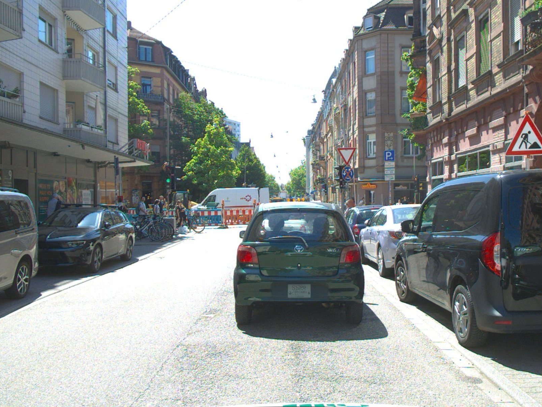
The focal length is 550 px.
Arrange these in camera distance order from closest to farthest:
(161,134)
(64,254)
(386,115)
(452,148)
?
1. (64,254)
2. (452,148)
3. (386,115)
4. (161,134)

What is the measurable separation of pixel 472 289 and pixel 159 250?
15304mm

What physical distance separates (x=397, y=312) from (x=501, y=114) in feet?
37.5

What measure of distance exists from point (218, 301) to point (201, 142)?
45289mm

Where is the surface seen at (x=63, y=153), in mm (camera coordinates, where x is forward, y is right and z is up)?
(22932, -8538, 1978)

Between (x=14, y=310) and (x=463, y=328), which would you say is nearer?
(x=463, y=328)

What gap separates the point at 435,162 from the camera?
934 inches

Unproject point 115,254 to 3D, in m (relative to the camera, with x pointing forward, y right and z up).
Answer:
(14.60, -4.09, -1.28)

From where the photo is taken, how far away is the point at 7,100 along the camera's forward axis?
54.7 feet

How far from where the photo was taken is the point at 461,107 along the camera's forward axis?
2041 cm

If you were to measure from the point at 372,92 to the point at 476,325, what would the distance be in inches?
1734

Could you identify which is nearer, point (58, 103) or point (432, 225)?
point (432, 225)

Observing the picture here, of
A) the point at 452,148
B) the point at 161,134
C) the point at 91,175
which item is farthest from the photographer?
the point at 161,134

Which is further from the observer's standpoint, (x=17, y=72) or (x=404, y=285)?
(x=17, y=72)

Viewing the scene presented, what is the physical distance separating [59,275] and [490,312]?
10.3 metres

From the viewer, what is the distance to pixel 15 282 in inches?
365

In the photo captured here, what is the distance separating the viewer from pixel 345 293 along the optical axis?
6448 millimetres

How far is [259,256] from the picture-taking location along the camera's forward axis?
261 inches

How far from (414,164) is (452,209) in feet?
139

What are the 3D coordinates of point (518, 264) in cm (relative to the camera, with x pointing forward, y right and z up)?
(525, 242, -57)

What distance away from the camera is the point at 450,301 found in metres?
6.28

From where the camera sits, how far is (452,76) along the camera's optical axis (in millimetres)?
21516

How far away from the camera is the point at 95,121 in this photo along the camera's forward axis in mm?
27423
